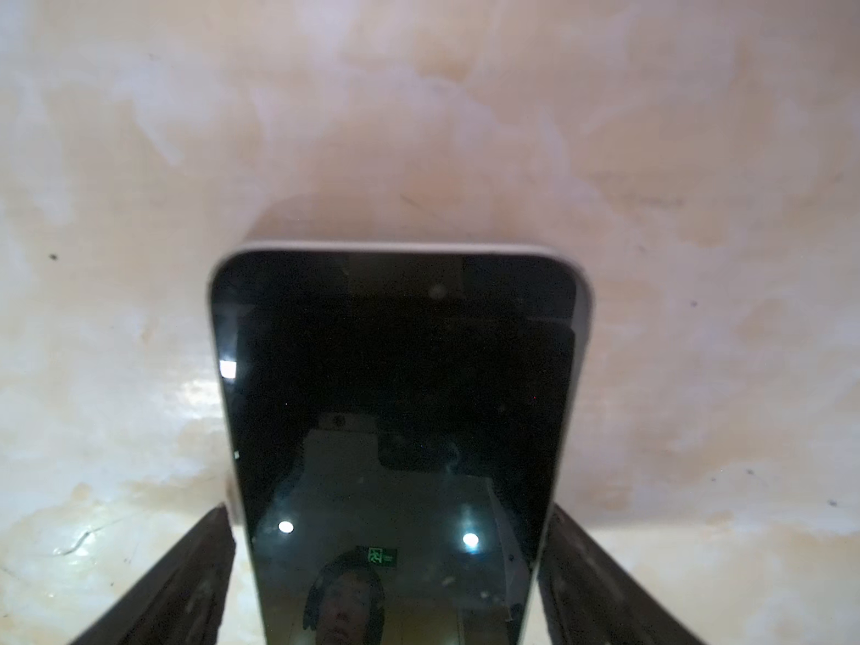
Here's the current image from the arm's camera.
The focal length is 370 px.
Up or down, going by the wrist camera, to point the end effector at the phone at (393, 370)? Up
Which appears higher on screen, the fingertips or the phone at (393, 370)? The phone at (393, 370)
